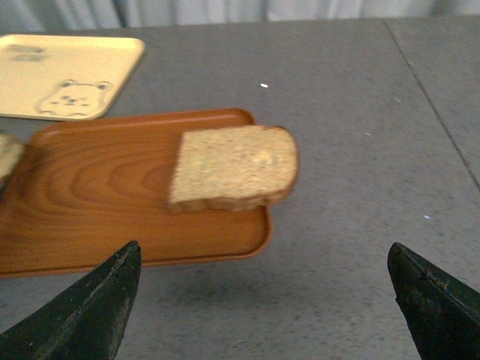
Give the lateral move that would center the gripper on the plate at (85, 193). Left: 19.1 cm
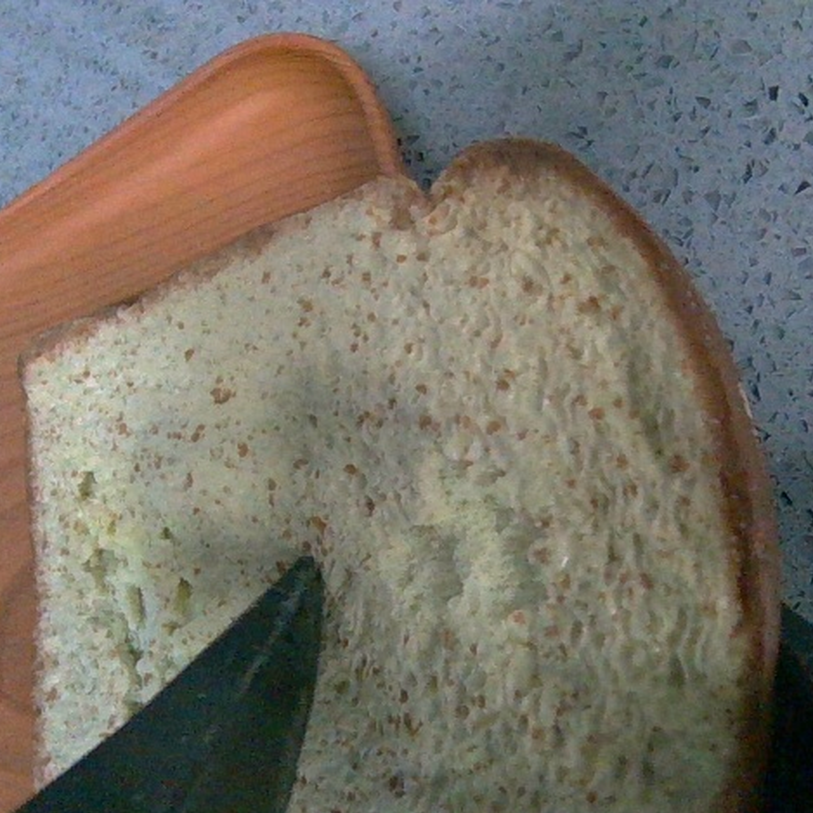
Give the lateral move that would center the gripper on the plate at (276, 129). Left: 4.8 cm
